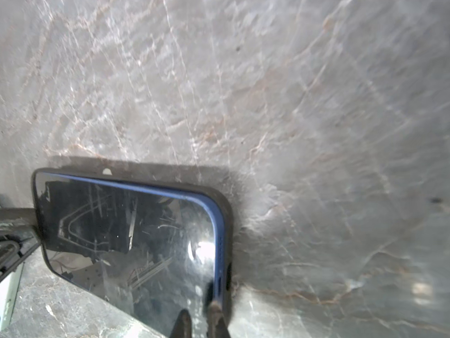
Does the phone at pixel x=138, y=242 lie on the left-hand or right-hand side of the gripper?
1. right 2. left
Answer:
2
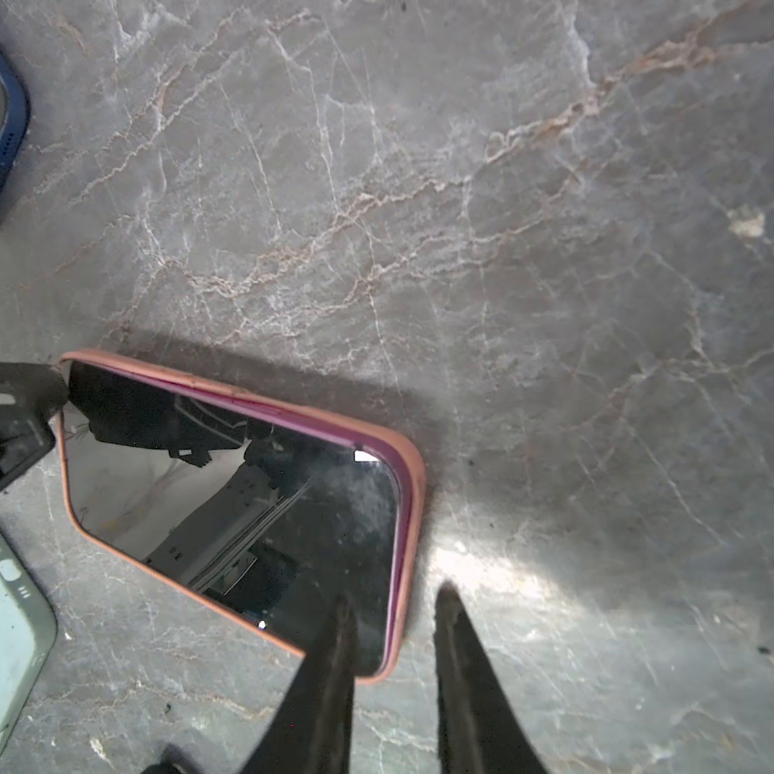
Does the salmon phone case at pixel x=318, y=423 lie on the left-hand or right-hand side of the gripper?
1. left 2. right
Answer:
1
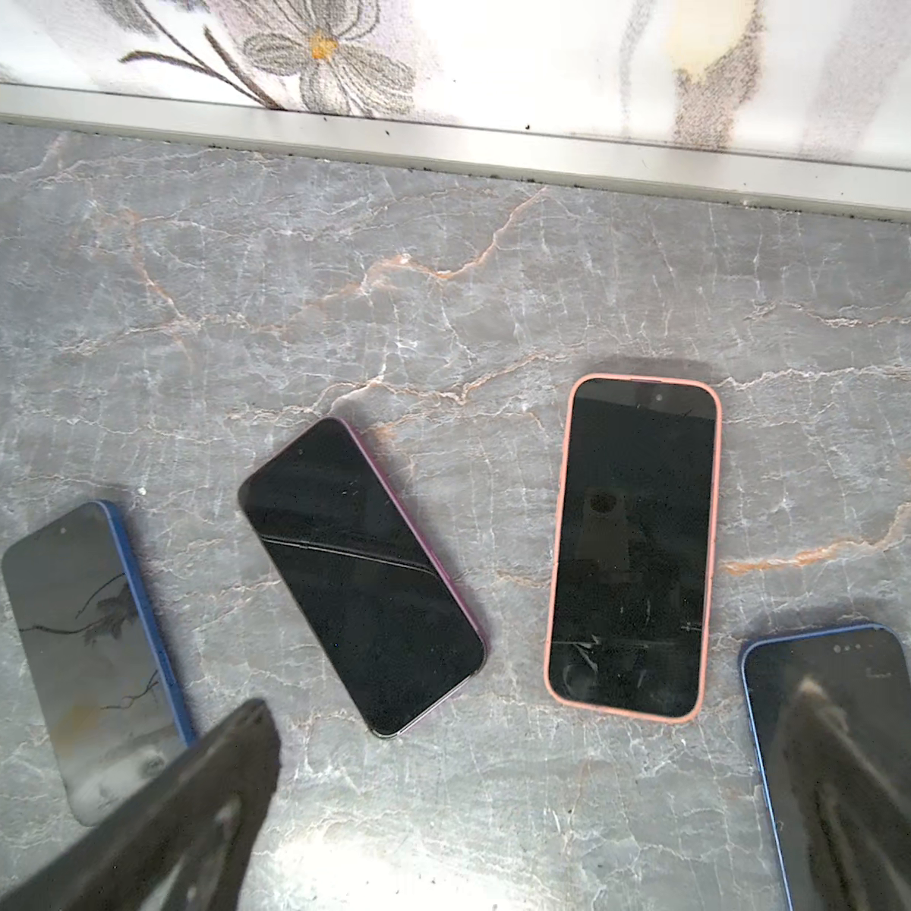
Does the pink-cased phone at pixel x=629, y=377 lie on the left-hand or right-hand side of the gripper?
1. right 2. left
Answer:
1
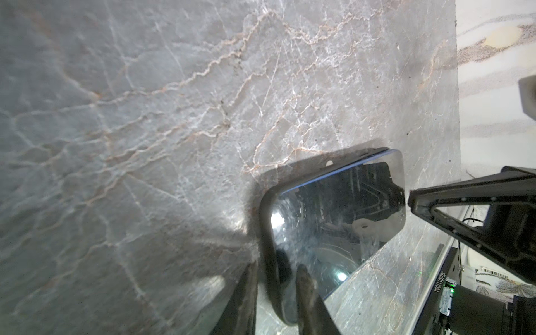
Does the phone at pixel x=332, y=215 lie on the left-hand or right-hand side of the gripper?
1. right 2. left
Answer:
1
